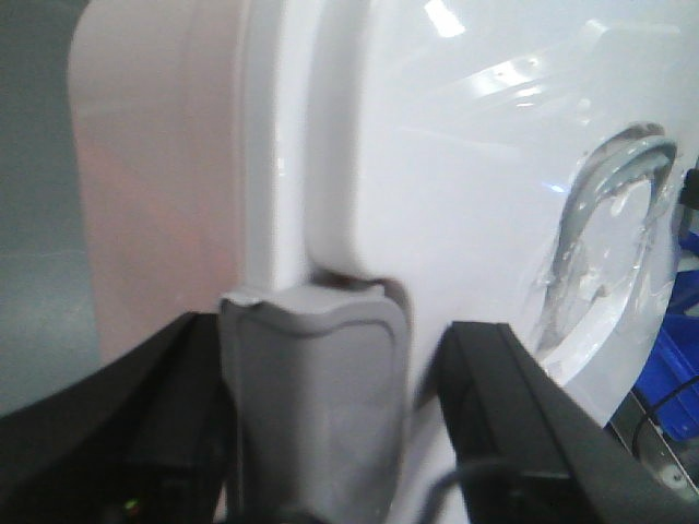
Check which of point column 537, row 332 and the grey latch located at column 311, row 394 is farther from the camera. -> Point column 537, row 332.
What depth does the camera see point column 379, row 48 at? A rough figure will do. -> Around 8 centimetres.
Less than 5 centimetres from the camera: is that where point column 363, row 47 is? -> No.
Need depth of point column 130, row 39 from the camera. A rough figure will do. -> Depth: 10 centimetres.
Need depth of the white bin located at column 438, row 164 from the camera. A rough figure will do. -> The camera is 10 centimetres from the white bin located at column 438, row 164.
